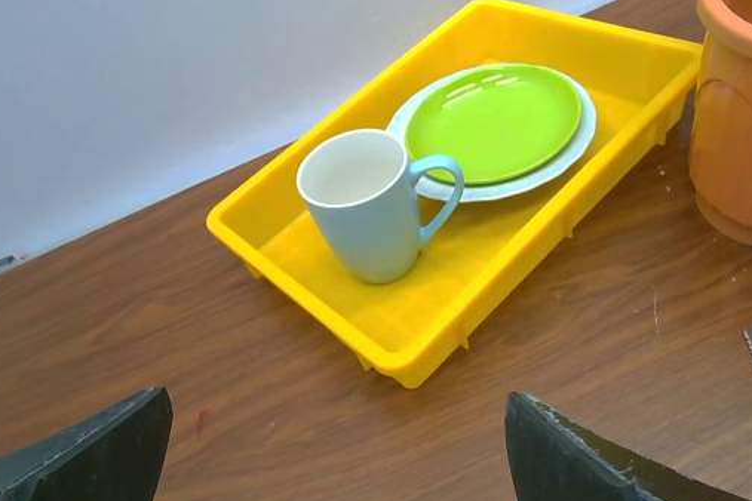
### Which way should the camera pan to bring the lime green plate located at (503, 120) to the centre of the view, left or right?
right

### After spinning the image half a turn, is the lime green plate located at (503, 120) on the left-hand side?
yes

